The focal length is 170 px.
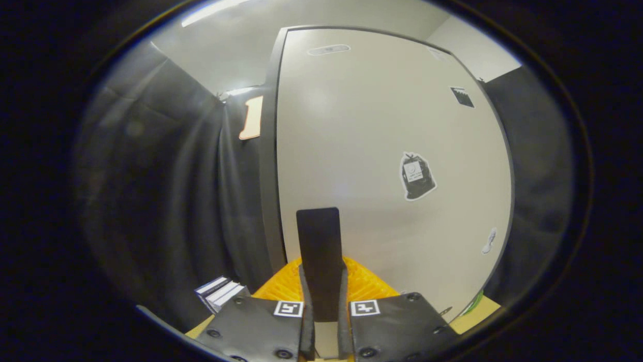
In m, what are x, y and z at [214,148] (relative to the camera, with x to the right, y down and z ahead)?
(-0.544, -0.195, 0.727)

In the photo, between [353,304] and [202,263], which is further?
[202,263]

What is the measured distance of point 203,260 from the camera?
53.4cm

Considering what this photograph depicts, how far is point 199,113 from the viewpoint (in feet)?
1.989

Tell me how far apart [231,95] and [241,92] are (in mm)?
85

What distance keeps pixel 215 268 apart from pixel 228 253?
0.394 ft

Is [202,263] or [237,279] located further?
[237,279]

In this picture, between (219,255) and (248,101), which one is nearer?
(219,255)

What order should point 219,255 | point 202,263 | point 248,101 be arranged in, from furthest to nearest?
1. point 248,101
2. point 219,255
3. point 202,263

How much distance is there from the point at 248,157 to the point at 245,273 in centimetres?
62.8

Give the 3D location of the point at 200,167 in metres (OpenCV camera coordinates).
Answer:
(-0.554, -0.077, 0.633)

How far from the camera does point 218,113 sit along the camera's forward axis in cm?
75.8

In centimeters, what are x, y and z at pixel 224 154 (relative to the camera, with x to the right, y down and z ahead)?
(-47.8, -15.4, 73.6)

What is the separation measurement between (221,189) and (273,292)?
777mm

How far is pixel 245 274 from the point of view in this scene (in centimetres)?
63.7

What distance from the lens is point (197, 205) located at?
0.590 metres

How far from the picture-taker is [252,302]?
2.37 inches

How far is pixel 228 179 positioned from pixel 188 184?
0.203 m

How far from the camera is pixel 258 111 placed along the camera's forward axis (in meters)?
0.721

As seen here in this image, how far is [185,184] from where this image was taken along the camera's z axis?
0.539 meters

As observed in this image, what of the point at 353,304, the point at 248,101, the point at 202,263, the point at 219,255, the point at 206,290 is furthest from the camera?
the point at 248,101

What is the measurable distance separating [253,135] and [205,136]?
0.877 ft

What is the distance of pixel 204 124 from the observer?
0.654m
